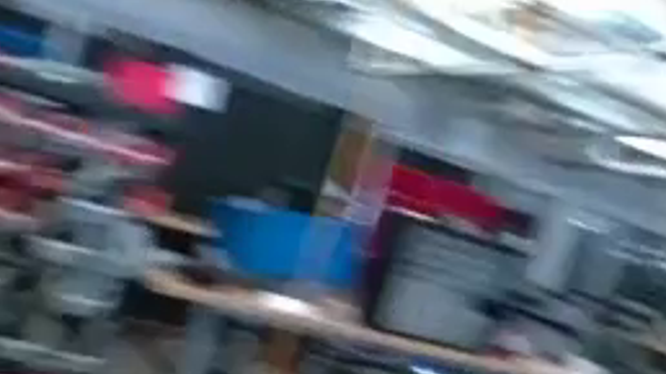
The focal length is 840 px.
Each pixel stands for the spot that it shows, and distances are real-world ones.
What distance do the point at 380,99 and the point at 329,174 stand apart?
2.790 feet

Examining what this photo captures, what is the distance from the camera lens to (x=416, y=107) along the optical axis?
5129mm

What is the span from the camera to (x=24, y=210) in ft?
7.042

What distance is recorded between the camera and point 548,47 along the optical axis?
16.624ft

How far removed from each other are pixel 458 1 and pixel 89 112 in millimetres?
3144

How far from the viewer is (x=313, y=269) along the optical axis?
2.572 meters

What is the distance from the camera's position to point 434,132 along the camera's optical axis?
5143mm

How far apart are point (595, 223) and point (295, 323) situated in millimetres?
3209

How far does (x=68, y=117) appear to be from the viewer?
2.170 meters

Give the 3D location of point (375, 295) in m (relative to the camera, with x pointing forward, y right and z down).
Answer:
(2.604, 0.129, 0.340)

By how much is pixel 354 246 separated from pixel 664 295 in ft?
10.173

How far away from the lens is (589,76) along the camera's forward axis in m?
5.164

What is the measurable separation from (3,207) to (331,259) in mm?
992

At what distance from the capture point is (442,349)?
103.40 inches

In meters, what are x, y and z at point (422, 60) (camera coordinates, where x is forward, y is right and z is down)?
(5.136, 0.517, -0.738)

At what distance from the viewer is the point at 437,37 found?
16.856 feet

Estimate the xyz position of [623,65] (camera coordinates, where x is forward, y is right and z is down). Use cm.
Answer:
(505.6, 166.3, -68.5)
